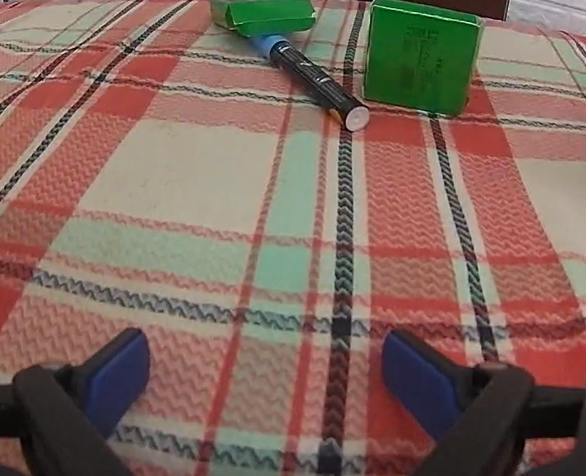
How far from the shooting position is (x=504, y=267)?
0.624 feet

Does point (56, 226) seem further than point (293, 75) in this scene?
No

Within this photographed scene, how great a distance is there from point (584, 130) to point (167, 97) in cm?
24.6

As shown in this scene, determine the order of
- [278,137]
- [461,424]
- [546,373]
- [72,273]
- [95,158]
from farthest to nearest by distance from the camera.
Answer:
1. [278,137]
2. [95,158]
3. [72,273]
4. [546,373]
5. [461,424]

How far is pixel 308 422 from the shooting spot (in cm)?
13.6

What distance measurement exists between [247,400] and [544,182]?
181 millimetres

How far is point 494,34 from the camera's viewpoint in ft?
1.251

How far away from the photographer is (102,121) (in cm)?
25.5

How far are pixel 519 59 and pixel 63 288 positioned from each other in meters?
0.338

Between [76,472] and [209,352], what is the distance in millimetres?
93

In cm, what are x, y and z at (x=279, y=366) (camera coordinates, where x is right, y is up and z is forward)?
(-0.4, -3.7, 15.1)

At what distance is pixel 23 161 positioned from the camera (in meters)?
0.224

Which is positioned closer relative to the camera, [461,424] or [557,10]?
[461,424]

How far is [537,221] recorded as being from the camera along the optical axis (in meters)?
0.213

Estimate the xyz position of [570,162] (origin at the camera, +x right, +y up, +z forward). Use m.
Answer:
(0.148, 0.039, 0.251)

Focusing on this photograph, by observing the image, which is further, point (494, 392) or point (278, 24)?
point (278, 24)

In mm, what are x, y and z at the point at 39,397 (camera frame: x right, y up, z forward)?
(-42, -27, 77)

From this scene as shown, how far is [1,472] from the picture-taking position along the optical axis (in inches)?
2.13

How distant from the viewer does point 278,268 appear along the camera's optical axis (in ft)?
0.600

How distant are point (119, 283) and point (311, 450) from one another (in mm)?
86

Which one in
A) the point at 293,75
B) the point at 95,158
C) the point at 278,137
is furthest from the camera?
the point at 293,75

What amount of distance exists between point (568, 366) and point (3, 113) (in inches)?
11.59

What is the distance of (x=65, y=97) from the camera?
0.271m
